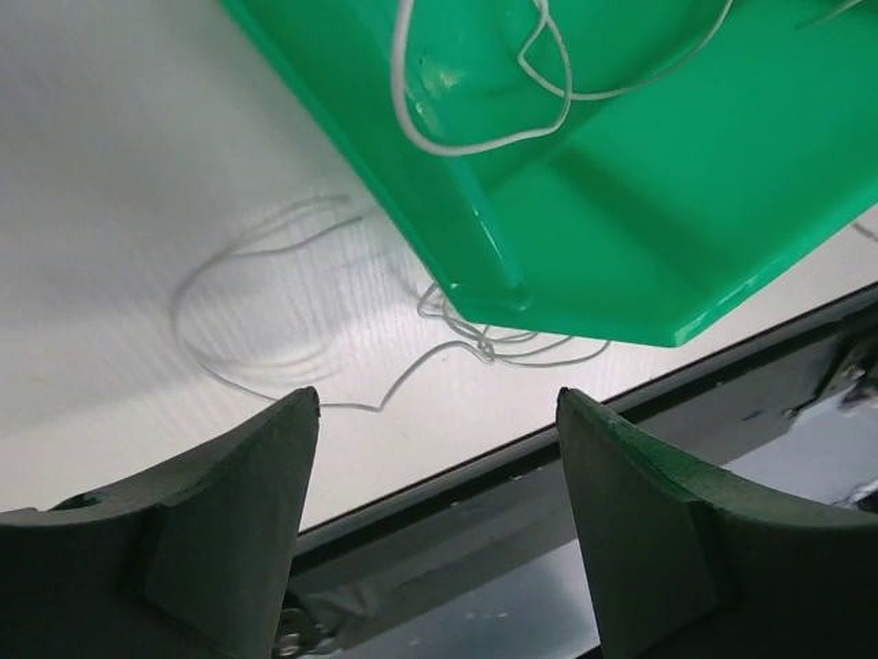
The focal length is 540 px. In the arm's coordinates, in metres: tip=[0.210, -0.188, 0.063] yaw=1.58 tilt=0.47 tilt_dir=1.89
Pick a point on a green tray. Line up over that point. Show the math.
Green tray: at (629, 225)
Spot straight below the gripper: (370, 292)
Error right in the picture ≈ 0.060 m
Error up in the picture ≈ 0.037 m
Picture right, in the arm's axes = (cos(yaw), sin(yaw)) = (cos(1.58), sin(1.58)) = (-0.009, 1.000)
Picture up, in the arm's axes = (-sin(yaw), cos(yaw)) = (-1.000, -0.009)
Move = error right · picture right + error up · picture up = 0.060 · (-0.009, 1.000) + 0.037 · (-1.000, -0.009) = (-0.038, 0.060) m
New position = tip + move = (0.210, -0.188) + (-0.038, 0.060) = (0.172, -0.128) m
Distance to move = √((-0.038)² + 0.060²) = 0.071 m
Lined up to begin with (within 0.02 m)? 0.071 ≥ 0.02, so no
